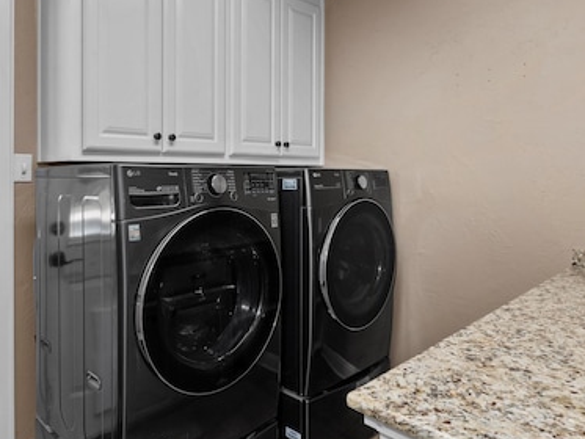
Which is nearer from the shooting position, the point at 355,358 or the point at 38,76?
the point at 38,76

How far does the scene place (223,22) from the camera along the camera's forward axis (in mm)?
2059

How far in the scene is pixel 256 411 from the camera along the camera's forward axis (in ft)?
5.85

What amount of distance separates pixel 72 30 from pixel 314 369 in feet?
5.39

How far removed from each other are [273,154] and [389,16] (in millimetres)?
939

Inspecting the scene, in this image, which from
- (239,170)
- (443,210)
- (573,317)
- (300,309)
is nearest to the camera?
(573,317)

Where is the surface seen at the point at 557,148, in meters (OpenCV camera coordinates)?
(1.06, -0.30, 2.06)

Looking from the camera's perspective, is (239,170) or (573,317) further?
(239,170)

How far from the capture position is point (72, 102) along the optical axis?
5.15 feet

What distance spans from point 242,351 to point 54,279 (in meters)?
0.74

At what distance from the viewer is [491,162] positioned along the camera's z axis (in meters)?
2.22

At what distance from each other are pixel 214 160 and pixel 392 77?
106 cm

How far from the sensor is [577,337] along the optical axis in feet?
3.64

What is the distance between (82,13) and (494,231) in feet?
6.38

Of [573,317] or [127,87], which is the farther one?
[127,87]

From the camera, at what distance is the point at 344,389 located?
7.29 feet

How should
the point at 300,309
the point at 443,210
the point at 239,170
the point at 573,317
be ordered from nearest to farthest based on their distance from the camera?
the point at 573,317, the point at 239,170, the point at 300,309, the point at 443,210

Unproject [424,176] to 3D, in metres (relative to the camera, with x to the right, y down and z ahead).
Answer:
(0.63, -0.22, 2.42)

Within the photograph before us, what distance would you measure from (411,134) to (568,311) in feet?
4.26

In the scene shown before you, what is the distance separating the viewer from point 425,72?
236cm

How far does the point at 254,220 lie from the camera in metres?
1.70

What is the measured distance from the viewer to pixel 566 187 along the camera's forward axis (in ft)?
6.74

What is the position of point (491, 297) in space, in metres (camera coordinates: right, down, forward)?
(0.87, 0.34, 2.27)
